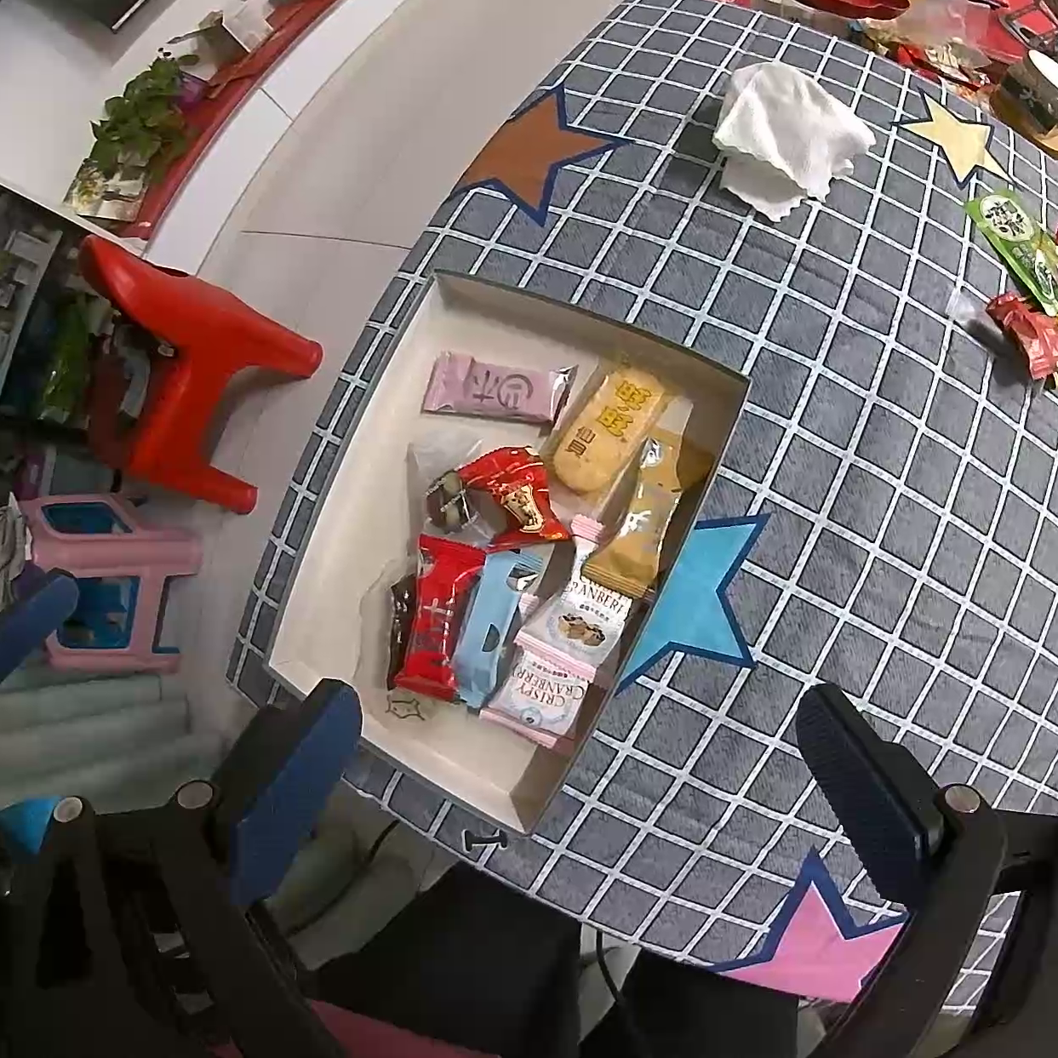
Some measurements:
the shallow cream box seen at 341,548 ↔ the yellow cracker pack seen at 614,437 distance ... 18.7 cm.
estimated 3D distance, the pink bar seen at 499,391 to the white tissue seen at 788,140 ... 25.2 cm.
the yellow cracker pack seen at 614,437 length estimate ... 7.8 cm.
